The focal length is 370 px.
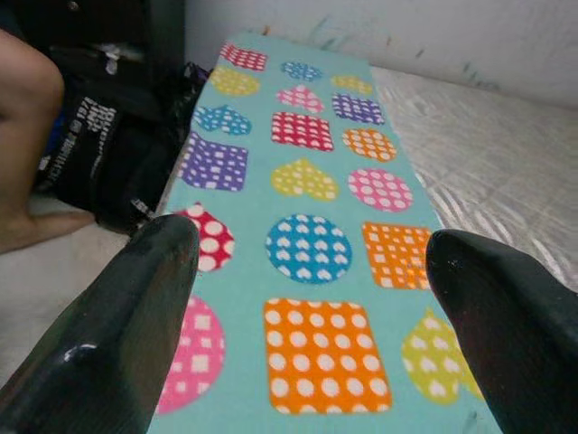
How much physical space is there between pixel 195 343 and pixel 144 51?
2.580 ft

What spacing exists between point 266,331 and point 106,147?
0.74 m

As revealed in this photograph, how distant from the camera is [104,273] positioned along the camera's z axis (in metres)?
0.07

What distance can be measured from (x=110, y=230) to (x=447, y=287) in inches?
42.29

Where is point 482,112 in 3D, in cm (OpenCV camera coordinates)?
(58.9, -31.8, 114.2)

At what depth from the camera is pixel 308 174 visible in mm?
692

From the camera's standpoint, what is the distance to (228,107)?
80.6 cm

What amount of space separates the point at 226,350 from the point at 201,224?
19.9 cm

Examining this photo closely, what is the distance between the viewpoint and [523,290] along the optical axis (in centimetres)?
6.6

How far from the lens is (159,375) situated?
7.6cm

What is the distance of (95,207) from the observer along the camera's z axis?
1003 millimetres

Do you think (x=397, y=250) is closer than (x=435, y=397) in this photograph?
No

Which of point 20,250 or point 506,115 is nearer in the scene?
point 20,250

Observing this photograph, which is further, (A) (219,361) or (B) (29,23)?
(B) (29,23)

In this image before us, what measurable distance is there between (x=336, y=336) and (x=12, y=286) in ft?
2.67

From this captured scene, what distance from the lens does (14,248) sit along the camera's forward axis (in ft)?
2.92

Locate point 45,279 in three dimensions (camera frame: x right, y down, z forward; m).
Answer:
(-0.592, 0.155, 0.875)

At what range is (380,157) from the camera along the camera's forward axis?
0.79 metres

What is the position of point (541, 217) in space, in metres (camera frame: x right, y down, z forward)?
(0.504, 0.005, 0.747)

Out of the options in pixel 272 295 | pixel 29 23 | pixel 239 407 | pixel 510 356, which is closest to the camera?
pixel 510 356

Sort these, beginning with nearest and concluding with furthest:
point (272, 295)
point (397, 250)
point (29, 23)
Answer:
point (272, 295) < point (397, 250) < point (29, 23)

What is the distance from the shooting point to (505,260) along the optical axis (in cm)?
7.5

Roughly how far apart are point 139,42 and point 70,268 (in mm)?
580
